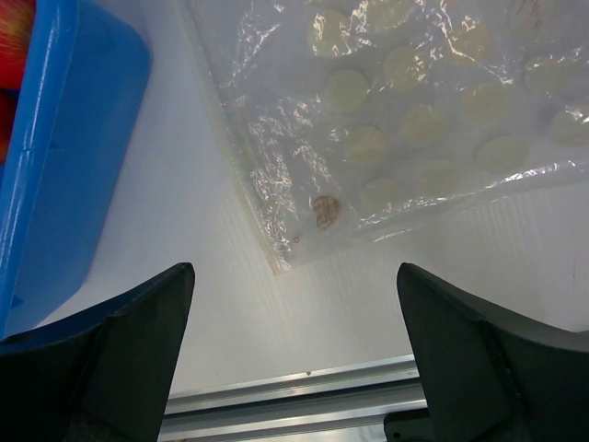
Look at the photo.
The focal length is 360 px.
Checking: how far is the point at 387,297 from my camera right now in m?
0.293 m.
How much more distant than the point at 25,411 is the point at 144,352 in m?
0.042 m.
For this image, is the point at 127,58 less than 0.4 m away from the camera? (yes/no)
Yes.
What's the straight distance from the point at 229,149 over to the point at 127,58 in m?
0.093 m.
